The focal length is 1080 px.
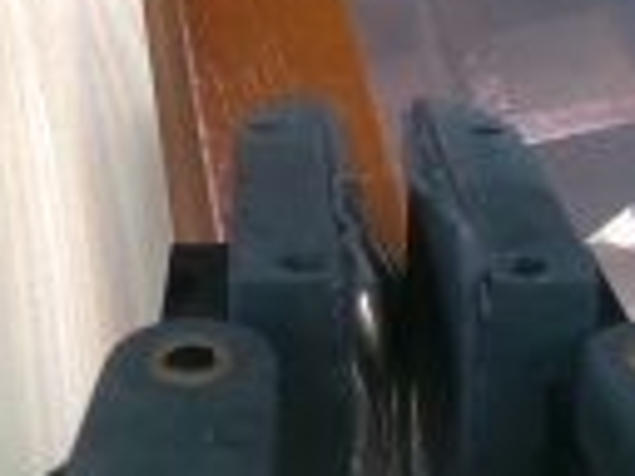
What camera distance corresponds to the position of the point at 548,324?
79 millimetres

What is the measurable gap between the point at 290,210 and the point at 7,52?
0.231 metres

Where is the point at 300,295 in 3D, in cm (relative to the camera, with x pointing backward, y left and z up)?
(-7.9, 0.1, -0.4)

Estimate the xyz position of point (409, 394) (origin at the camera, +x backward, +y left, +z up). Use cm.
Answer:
(-9.8, -0.8, -1.4)

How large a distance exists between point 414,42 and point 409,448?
9.7cm

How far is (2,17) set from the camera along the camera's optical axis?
30.1 centimetres

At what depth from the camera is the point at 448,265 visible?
8.5cm

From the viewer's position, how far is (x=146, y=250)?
26.2cm

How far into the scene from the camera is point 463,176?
9.0 centimetres

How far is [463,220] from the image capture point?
86 mm

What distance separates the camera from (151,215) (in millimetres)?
267

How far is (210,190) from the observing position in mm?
128

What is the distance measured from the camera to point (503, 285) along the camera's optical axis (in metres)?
0.078

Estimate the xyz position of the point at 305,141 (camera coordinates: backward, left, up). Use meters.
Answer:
(-0.098, 0.001, 0.009)
